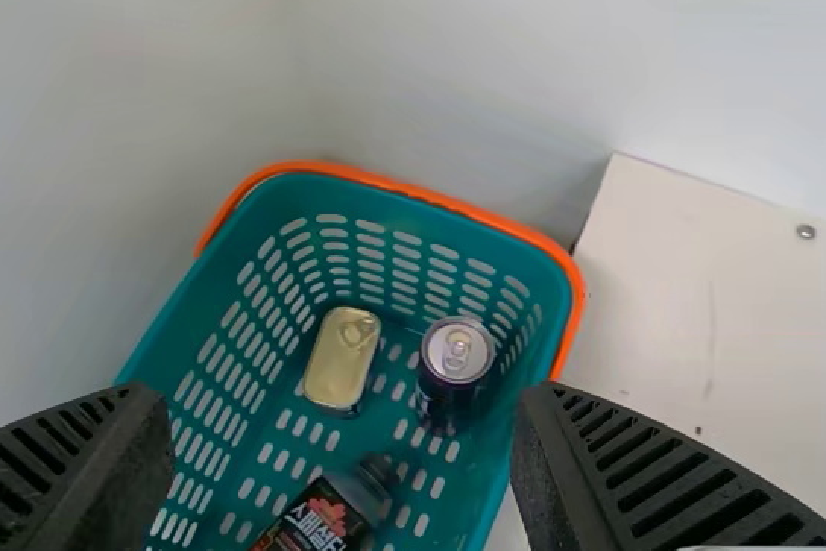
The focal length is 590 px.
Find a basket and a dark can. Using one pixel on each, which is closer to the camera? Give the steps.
Basket: pixel (312, 239), depth: about 53.1 cm
Dark can: pixel (456, 354), depth: about 44.2 cm
Compare the depths: 44.2 < 53.1
Closer to the camera: dark can
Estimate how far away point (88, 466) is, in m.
0.091
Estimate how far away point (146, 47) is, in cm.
41.7
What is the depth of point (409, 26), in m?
0.505
